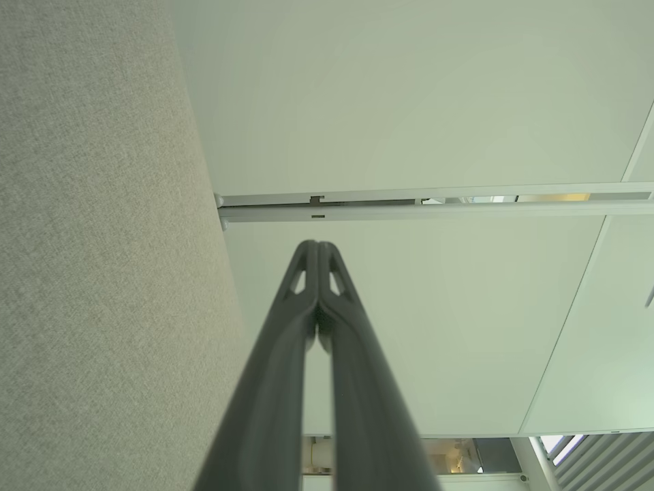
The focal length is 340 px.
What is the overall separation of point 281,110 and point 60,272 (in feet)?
2.11

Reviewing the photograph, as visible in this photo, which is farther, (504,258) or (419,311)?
(419,311)

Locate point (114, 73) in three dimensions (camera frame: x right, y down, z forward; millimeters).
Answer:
(-157, -128, 229)

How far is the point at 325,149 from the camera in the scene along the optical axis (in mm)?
785

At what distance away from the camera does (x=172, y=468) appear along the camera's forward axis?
0.31 metres

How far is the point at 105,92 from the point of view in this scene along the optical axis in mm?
218

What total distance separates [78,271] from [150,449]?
7.00 inches

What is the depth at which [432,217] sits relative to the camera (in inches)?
34.26

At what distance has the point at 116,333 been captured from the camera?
23.1cm

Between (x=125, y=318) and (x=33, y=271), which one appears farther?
(x=125, y=318)

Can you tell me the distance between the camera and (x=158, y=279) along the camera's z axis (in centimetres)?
28.7

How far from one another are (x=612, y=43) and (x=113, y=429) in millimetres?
988

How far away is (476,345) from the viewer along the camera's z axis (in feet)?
3.60

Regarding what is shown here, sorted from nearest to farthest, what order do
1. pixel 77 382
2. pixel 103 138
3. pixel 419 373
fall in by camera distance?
pixel 77 382 < pixel 103 138 < pixel 419 373

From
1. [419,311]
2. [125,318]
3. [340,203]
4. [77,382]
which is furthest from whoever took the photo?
[419,311]

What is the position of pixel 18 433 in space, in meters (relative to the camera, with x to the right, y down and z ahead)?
(-0.159, 0.097, 0.157)

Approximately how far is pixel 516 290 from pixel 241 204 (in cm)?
80.4

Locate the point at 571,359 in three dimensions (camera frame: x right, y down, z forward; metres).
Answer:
(0.788, 0.365, 1.102)

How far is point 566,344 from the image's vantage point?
1.07m

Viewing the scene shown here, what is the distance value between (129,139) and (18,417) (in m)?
0.20

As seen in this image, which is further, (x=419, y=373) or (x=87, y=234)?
(x=419, y=373)

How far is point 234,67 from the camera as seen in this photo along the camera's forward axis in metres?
0.69

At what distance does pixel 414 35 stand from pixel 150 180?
62.1 cm
